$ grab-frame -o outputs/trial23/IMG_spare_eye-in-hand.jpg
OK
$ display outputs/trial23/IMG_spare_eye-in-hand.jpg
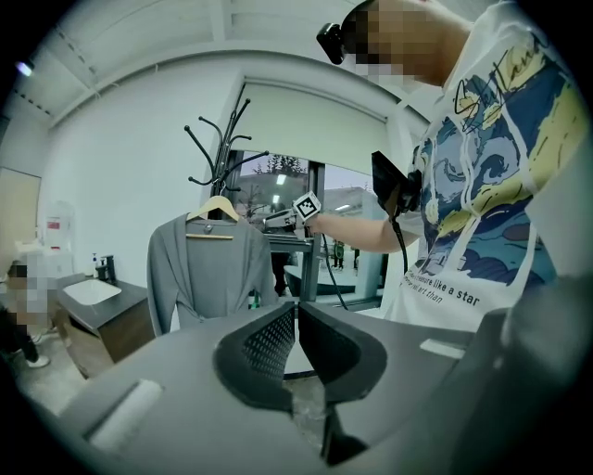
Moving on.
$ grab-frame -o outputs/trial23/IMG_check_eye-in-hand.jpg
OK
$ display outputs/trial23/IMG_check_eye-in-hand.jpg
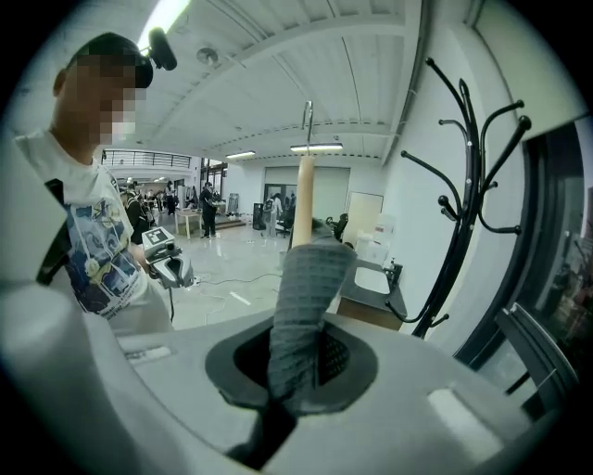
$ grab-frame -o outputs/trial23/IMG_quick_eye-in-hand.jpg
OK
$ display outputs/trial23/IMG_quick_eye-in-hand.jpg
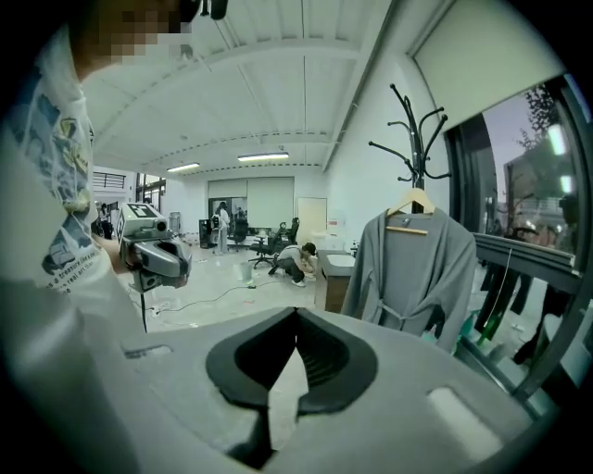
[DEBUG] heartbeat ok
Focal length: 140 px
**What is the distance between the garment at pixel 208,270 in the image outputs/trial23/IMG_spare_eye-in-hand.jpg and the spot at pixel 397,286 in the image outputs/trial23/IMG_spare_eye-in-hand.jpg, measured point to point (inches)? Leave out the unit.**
54.0

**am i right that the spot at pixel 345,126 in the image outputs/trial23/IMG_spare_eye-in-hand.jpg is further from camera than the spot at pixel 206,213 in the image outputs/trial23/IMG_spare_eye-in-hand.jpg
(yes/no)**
Yes.

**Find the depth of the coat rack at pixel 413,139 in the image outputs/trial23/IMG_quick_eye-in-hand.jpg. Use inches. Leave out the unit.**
15.4

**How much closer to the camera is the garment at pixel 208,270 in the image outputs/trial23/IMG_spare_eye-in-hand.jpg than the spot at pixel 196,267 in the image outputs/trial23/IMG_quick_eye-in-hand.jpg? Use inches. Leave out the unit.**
86.8

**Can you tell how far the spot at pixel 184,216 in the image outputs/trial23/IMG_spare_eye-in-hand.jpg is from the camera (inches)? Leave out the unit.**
15.7

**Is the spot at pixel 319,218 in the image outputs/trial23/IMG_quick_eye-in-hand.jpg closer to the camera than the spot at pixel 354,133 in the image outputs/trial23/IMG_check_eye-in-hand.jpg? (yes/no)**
No.

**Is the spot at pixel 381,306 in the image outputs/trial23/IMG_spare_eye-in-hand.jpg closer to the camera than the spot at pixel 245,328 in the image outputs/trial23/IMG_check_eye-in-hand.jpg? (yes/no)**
No.

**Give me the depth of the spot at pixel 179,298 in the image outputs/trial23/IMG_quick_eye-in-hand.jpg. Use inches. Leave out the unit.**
60.6

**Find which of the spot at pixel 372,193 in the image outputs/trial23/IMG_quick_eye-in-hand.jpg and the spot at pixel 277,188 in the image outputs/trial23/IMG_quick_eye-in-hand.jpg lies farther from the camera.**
spot at pixel 277,188 in the image outputs/trial23/IMG_quick_eye-in-hand.jpg

